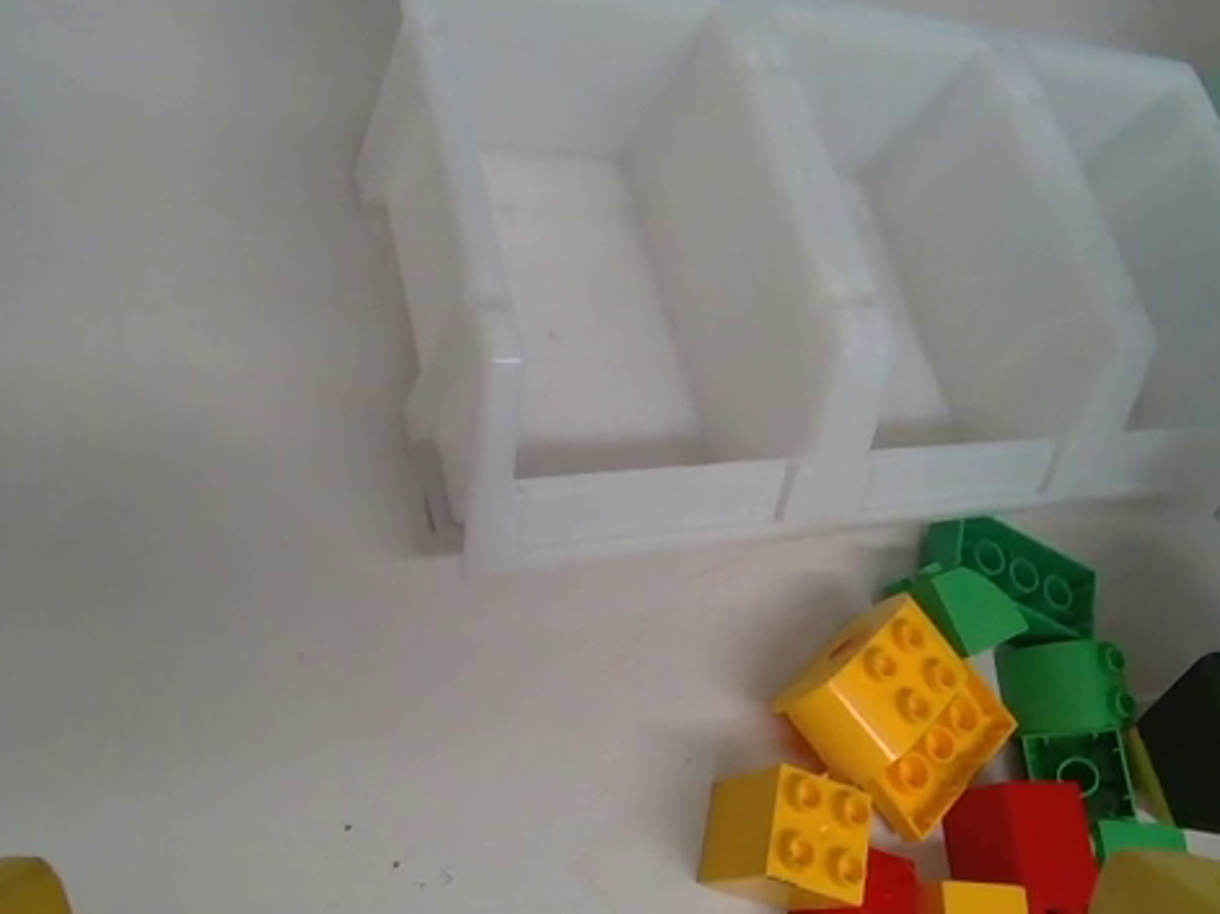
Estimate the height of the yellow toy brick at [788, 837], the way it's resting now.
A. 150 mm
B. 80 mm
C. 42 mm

C

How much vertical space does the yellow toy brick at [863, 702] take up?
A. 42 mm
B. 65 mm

A

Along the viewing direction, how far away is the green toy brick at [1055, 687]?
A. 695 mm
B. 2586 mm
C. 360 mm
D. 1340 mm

C

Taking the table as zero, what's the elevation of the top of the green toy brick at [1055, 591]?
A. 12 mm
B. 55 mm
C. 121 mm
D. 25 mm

D

